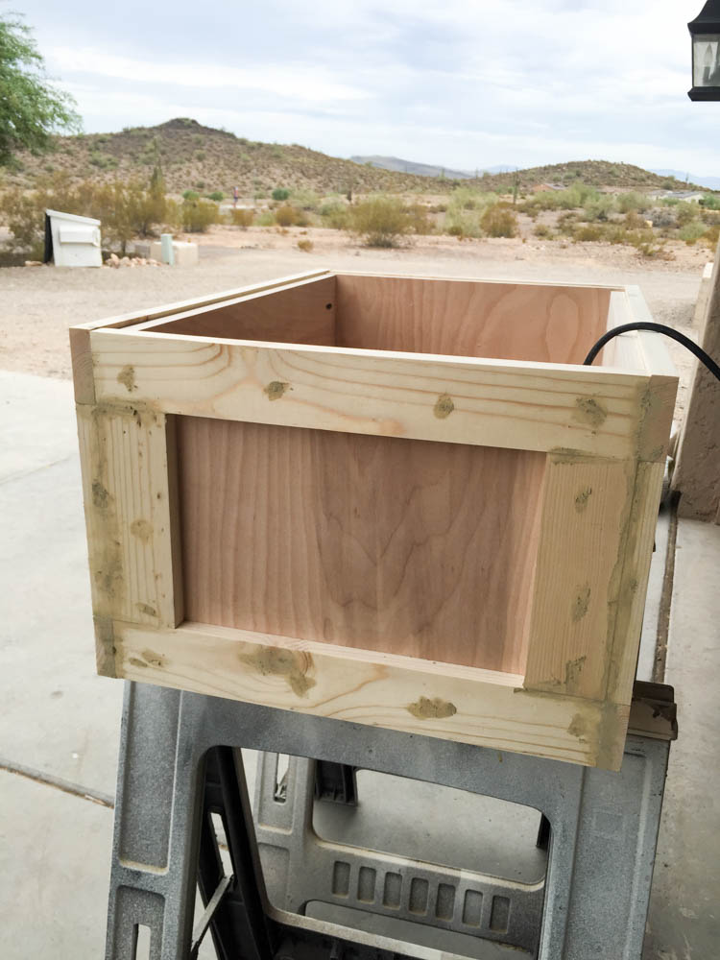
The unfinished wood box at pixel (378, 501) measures 0.6 m across.
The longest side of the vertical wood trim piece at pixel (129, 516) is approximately 0.2 m.
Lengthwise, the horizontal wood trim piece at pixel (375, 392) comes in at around 0.5 m.
